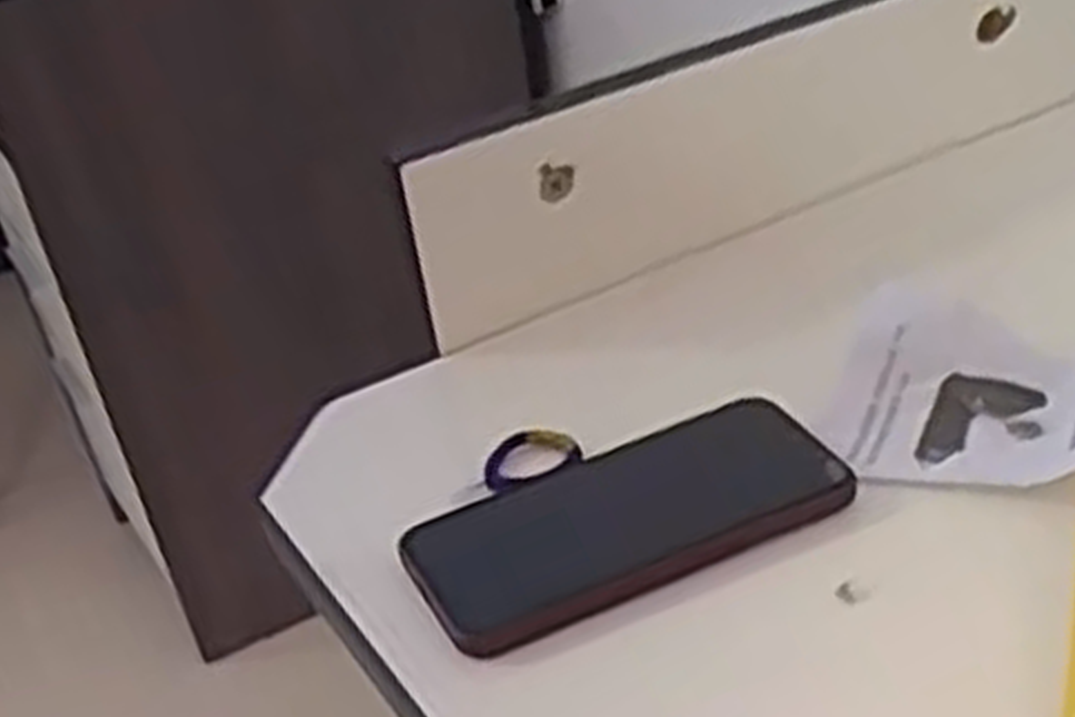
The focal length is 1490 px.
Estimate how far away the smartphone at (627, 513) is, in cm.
56.5
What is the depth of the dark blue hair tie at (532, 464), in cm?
60.2
